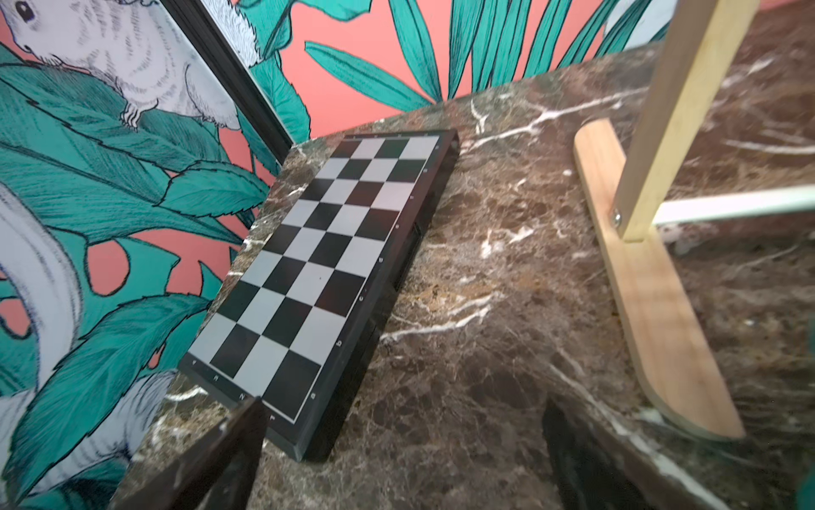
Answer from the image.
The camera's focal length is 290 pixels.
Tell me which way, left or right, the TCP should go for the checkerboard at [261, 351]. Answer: Left.
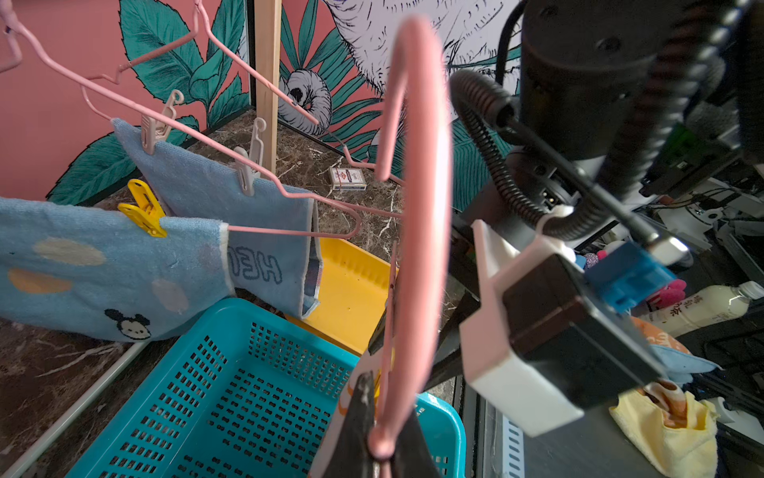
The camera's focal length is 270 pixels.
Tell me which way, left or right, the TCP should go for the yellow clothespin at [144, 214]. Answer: Left.
